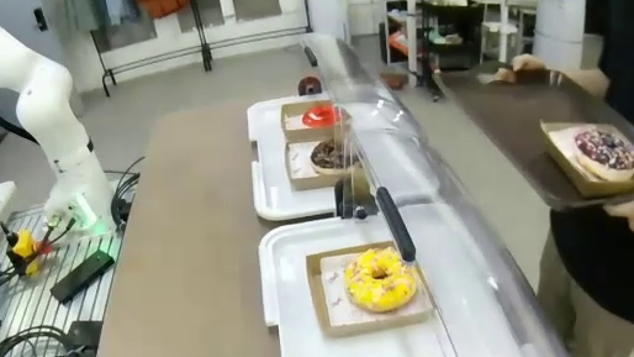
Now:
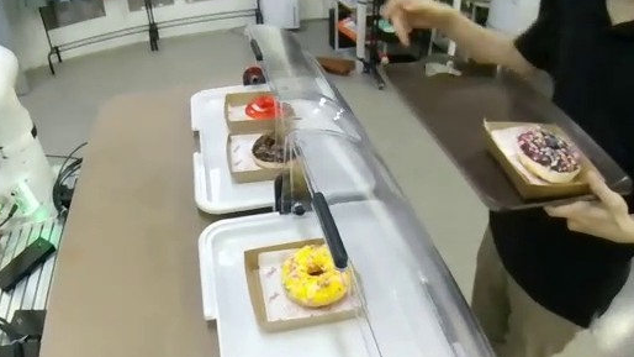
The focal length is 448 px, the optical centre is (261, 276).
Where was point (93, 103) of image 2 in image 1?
[149, 123]
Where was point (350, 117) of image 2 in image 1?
[410, 120]
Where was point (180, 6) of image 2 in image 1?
[231, 26]
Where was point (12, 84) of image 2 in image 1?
[67, 99]
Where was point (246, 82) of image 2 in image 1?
[301, 92]
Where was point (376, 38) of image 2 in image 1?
[428, 51]
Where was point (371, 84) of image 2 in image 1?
[426, 97]
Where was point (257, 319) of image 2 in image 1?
[320, 324]
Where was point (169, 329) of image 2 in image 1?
[229, 336]
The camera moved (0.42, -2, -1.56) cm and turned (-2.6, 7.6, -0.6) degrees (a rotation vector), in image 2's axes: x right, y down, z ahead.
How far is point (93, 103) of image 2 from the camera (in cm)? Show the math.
In image 1: (149, 123)
Lens distortion: too large to triangulate
Estimated depth ~ 294.7 cm
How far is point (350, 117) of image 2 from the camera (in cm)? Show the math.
In image 1: (410, 120)
Lens distortion: too large to triangulate
Estimated depth ~ 62.8 cm
